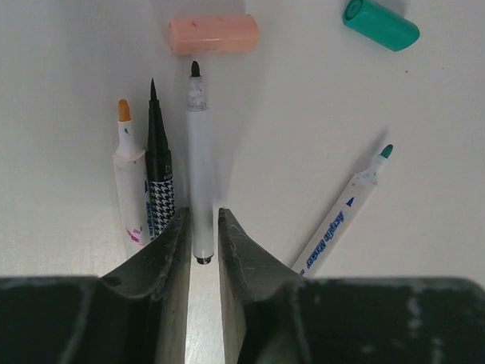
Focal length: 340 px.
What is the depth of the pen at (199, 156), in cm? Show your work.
Actual span ~ 8.8 cm
Endpoints: (196, 61), (204, 264)
Apparent span = sqrt((204 - 196)**2 + (264 - 61)**2) = 203 px
Distance from the camera = focal length * actual span / apparent span = 340 * 8.8 / 203 = 14.7 cm
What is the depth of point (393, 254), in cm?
20.1
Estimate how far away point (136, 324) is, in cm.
4.9
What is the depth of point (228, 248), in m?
0.097
